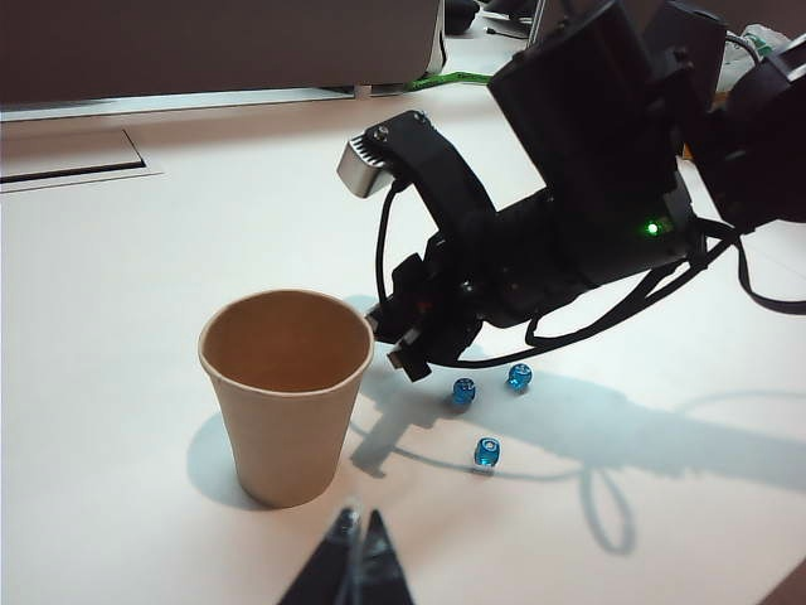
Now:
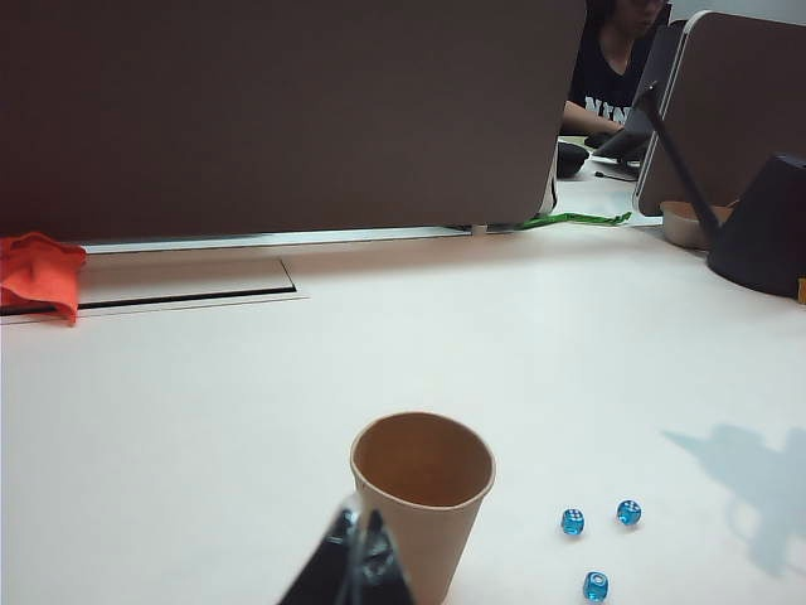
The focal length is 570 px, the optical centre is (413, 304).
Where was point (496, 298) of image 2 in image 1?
hidden
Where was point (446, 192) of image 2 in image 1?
[320, 45]
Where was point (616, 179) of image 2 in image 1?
[508, 36]
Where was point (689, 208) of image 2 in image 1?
hidden
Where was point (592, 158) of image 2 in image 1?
[482, 13]
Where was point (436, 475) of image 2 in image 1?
[310, 359]
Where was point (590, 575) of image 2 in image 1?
[481, 441]
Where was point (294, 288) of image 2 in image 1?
[142, 163]
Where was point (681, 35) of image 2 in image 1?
out of view
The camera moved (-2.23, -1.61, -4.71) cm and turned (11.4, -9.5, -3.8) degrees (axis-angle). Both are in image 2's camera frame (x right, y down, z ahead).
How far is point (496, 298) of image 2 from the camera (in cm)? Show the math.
In image 1: hidden, so can't triangulate
Estimated depth ~ 69.6 cm
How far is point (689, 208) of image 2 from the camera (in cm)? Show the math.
In image 1: hidden, so can't triangulate
Estimated depth ~ 96.7 cm
